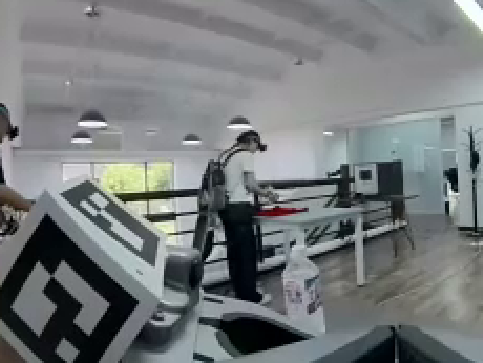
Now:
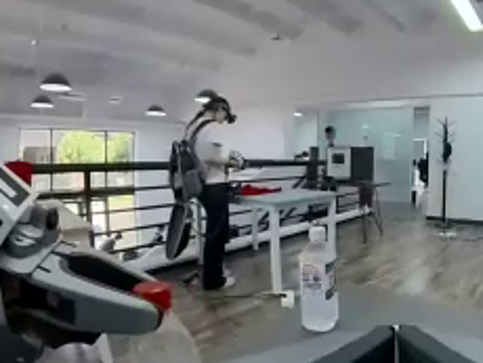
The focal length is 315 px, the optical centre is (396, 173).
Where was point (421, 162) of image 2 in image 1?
[451, 172]
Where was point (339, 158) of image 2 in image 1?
[366, 174]
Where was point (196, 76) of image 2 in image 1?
[227, 104]
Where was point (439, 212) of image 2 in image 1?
[471, 222]
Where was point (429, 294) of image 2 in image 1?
[458, 306]
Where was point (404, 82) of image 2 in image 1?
[428, 94]
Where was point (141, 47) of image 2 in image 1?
[172, 80]
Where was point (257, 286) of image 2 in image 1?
hidden
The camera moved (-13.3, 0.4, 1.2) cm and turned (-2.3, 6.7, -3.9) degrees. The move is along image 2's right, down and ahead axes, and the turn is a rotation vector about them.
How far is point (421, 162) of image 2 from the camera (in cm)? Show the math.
Match in image 1: (451, 172)
Lens distortion: small
With the camera's turn undone = (451, 172) rotated by (2.3, -6.7, 3.9) degrees = (414, 162)
Disparity in x = 414 − 421 = -7 px, too small to triangulate
Depth ≈ 528.8 cm
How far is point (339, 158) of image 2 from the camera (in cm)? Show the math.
Match in image 1: (366, 174)
Lens distortion: small
With the camera's turn undone = (366, 174) rotated by (2.3, -6.7, 3.9) degrees = (329, 158)
Disparity in x = 329 − 339 = -10 px
Pixels from centre = 329 − 396 = -67 px
Depth = (focal length × move right − pixels from centre × move ahead) ÷ disparity = (315 × (-13.3) − (-67) × 1.2) ÷ (-10) = (-4189.5 − (-80.4)) ÷ (-10) = -4109.1 ÷ (-10) = 410.9 cm
